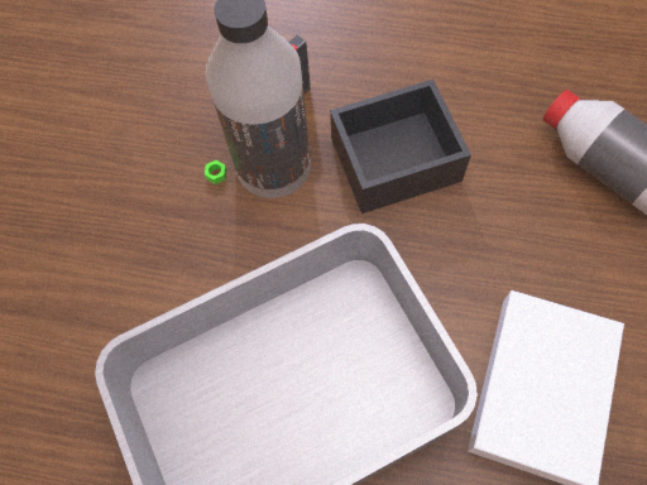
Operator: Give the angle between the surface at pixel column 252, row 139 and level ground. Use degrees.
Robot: 90°
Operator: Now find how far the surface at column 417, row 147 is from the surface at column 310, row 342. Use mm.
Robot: 187 millimetres
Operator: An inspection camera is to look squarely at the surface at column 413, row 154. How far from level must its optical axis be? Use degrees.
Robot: 90°
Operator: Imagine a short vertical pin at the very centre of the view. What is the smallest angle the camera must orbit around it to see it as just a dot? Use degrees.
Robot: 23°
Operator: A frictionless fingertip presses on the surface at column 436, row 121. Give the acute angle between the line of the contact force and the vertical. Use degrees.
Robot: 89°
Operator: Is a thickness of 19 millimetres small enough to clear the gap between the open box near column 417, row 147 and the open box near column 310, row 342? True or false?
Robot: true
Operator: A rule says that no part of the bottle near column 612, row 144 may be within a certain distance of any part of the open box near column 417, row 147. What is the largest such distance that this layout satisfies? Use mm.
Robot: 75 millimetres
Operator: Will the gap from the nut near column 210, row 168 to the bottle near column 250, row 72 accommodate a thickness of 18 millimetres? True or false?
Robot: false
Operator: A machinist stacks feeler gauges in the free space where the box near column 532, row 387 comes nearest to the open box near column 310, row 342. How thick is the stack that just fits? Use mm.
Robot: 10 millimetres
